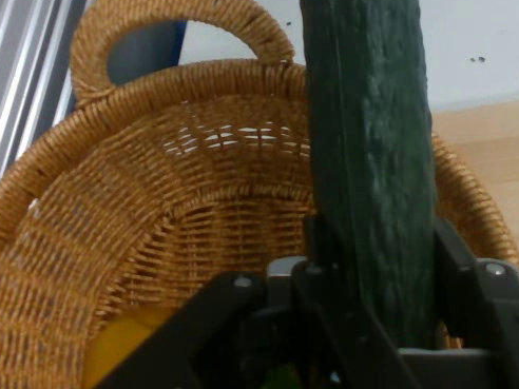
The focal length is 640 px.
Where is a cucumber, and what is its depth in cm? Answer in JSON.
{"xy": [367, 116], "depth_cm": 15.1}
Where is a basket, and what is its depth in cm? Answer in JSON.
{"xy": [176, 0], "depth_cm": 27.3}
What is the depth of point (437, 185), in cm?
26.2
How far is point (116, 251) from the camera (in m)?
0.346
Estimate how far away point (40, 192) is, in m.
0.323
